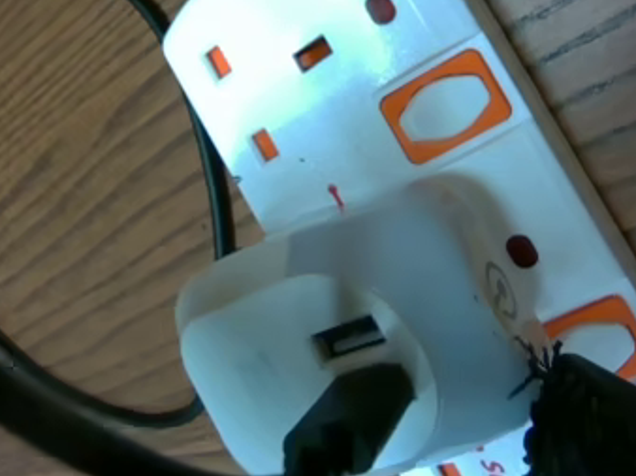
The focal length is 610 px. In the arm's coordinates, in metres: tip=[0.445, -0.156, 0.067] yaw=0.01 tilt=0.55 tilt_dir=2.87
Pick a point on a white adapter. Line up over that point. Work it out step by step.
White adapter: pixel (349, 294)
Spot straight below the gripper: (293, 336)
Error right in the picture ≈ 0.009 m
Error up in the picture ≈ 0.011 m
Picture right, in the arm's axes = (cos(yaw), sin(yaw)) = (cos(0.01), sin(0.01)) = (1.000, 0.010)
Picture up, in the arm's axes = (-sin(yaw), cos(yaw)) = (-0.010, 1.000)
Move = error right × picture right + error up × picture up = 0.009 × (1.000, 0.010) + 0.011 × (-0.010, 1.000) = (0.009, 0.011) m
Target = tip + move = (0.445, -0.156) + (0.009, 0.011) = (0.454, -0.145) m
Distance to move = √(0.009² + 0.011²) = 0.014 m
Lined up already (within 0.02 m)? 0.014 < 0.02, so yes
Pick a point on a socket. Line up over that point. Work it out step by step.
Socket: pixel (332, 32)
Spot straight below the gripper: (293, 336)
Error right in the picture ≈ -0.009 m (as if seen from straight overhead; perspective puts the point's pixel right of the landing spot)
Error up in the picture ≈ 0.050 m
Picture right, in the arm's axes = (cos(yaw), sin(yaw)) = (cos(0.01), sin(0.01)) = (1.000, 0.010)
Picture up, in the arm's axes = (-sin(yaw), cos(yaw)) = (-0.010, 1.000)
Move = error right × picture right + error up × picture up = -0.009 × (1.000, 0.010) + 0.050 × (-0.010, 1.000) = (-0.009, 0.050) m
Target = tip + move = (0.445, -0.156) + (-0.009, 0.050) = (0.436, -0.106) m
Distance to move = √((-0.009)² + 0.050²) = 0.051 m
Lined up already (within 0.02 m)? 0.051 ≥ 0.02, so no
